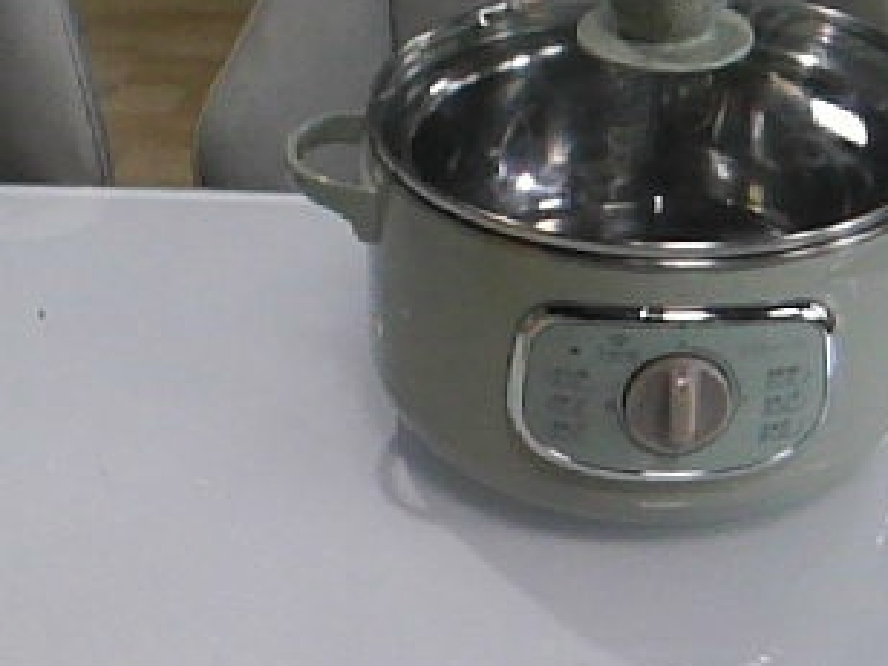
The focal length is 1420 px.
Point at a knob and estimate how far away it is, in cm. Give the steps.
Pixel: (676, 402)
Endpoints: (624, 403), (733, 403)
Size in the image = 733 - 624 = 109 px
True size ≈ 4.0 cm
Distance from the camera = focal length · true size / size in the image = 1420 · 4.0 / 109 = 52.1 cm
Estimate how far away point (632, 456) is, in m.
0.541
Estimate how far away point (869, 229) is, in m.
0.517
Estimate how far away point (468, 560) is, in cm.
59.3
